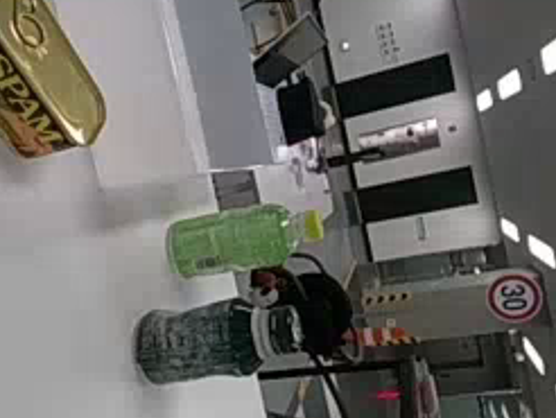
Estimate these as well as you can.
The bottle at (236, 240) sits 477 mm from the camera.
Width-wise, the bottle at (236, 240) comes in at 61 mm.
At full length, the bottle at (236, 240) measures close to 155 mm.
